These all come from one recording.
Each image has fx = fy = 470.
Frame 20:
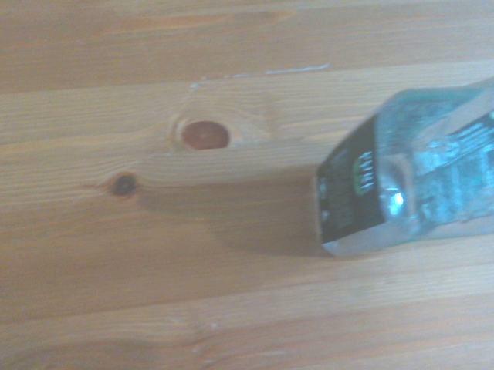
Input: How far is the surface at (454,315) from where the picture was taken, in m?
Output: 0.289 m.
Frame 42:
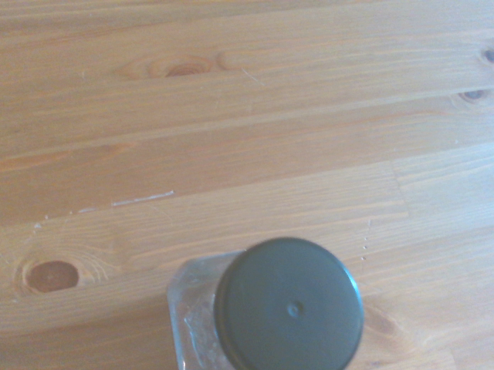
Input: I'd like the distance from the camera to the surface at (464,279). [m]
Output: 0.343 m.
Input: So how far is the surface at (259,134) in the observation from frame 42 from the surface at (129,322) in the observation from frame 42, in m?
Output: 0.161 m.
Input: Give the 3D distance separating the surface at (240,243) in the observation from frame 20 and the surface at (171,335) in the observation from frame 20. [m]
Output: 0.067 m.
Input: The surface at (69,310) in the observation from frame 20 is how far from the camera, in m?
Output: 0.270 m.
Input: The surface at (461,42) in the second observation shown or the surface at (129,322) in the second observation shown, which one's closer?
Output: The surface at (129,322) in the second observation shown.
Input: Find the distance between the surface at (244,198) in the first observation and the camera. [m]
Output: 0.293 m.
